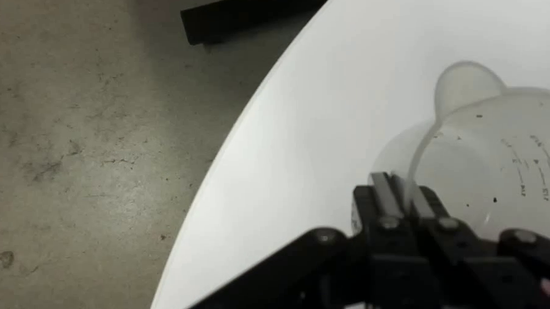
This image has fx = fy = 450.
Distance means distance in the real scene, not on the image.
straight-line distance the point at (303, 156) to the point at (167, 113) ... 32 inches.
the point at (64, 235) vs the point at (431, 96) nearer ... The point at (431, 96).
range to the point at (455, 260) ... 4 inches.
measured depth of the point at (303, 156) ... 10 inches.
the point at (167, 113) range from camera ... 40 inches.
